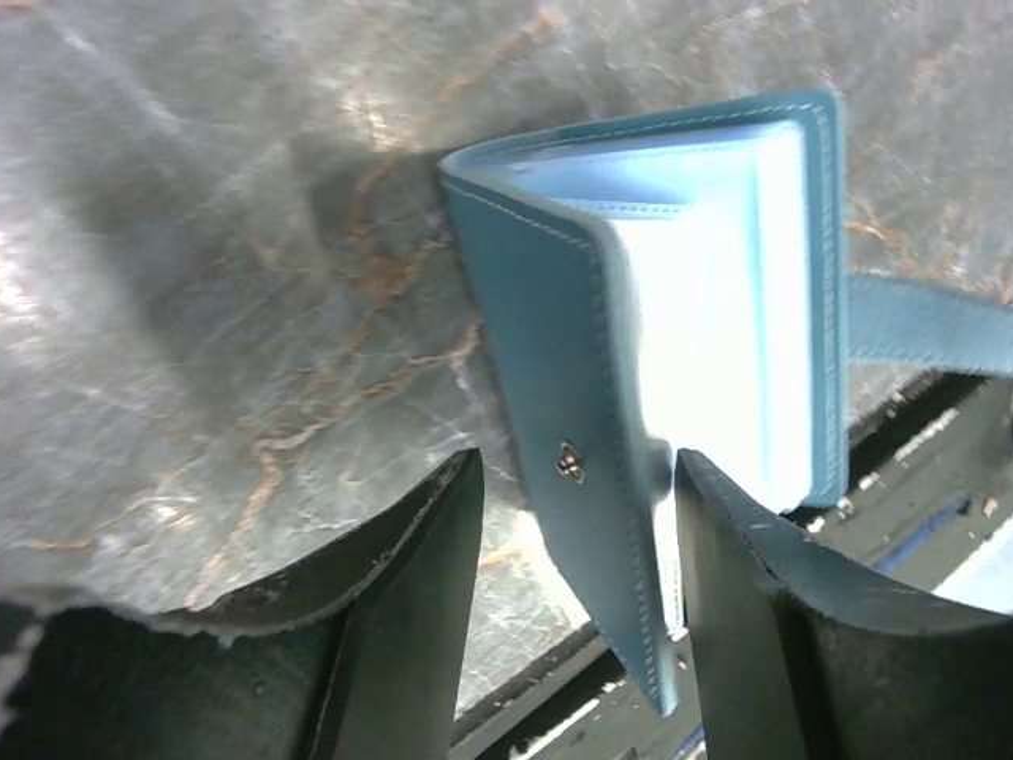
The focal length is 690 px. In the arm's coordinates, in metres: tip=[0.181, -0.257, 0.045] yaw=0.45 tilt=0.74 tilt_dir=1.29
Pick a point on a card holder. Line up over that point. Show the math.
Card holder: at (648, 225)
Spot straight below the gripper: (502, 410)
Error right in the picture ≈ 0.015 m
Error up in the picture ≈ 0.052 m
Picture right, in the arm's axes = (cos(yaw), sin(yaw)) = (cos(0.45), sin(0.45)) = (0.900, 0.435)
Picture up, in the arm's axes = (-sin(yaw), cos(yaw)) = (-0.435, 0.900)
Move = error right · picture right + error up · picture up = 0.015 · (0.900, 0.435) + 0.052 · (-0.435, 0.900) = (-0.009, 0.053) m
New position = tip + move = (0.181, -0.257) + (-0.009, 0.053) = (0.172, -0.204) m
Distance to move = √((-0.009)² + 0.053²) = 0.054 m
Lined up already (within 0.02 m)? 0.054 ≥ 0.02, so no
